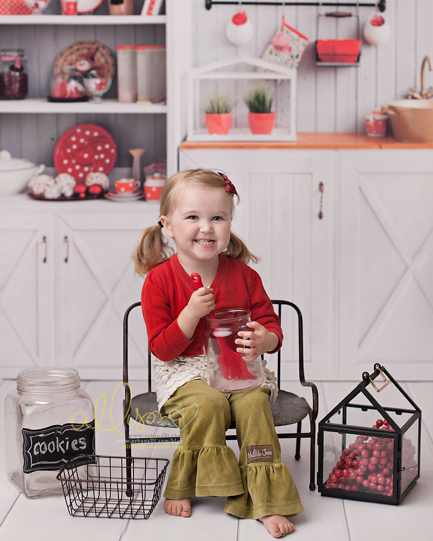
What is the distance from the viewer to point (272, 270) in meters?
3.20

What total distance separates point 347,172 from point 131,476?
5.00ft

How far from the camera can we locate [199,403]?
6.91ft

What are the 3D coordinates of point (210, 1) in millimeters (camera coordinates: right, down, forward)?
(-26, -1234, 3496)

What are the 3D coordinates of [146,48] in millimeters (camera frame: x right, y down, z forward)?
(-297, -938, 3229)

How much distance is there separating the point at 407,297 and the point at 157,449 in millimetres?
1270

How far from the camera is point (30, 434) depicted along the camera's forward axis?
220cm

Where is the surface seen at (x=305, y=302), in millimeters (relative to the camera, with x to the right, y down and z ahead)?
(377, 136, 3221)

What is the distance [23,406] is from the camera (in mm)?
2254

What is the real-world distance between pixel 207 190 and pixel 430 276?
1412mm

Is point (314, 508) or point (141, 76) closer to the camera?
point (314, 508)

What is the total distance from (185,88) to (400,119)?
37.1 inches

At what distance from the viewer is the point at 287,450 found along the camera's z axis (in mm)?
2627

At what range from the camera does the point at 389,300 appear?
3.23m

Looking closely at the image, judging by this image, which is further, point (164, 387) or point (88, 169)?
point (88, 169)

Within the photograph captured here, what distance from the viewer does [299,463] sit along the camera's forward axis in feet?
8.30

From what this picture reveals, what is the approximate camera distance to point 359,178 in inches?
123

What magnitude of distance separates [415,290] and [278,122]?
104cm

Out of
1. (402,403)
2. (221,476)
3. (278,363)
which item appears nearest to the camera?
(221,476)

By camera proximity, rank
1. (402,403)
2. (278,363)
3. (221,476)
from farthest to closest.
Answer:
(402,403)
(278,363)
(221,476)

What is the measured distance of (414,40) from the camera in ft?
11.5

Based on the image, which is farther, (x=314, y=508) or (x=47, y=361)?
(x=47, y=361)

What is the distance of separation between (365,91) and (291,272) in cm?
100
